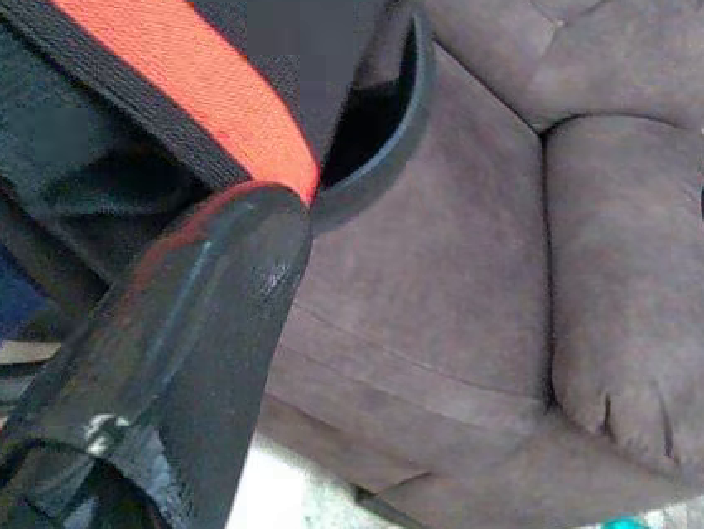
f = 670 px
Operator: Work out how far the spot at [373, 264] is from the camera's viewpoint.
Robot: 0.656 m
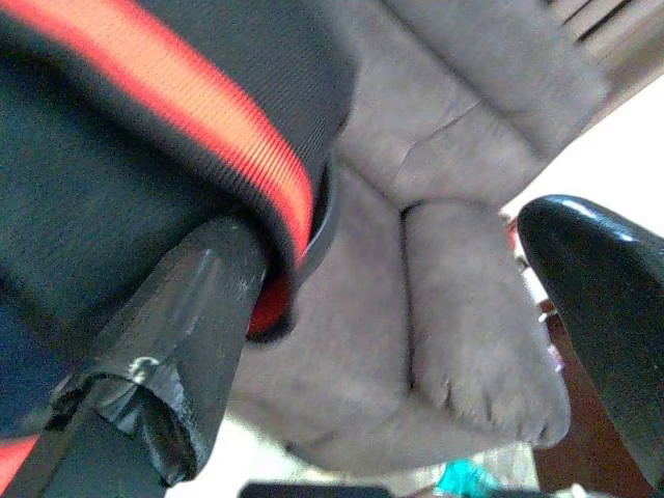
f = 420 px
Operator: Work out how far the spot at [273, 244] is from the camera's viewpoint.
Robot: 0.087 m
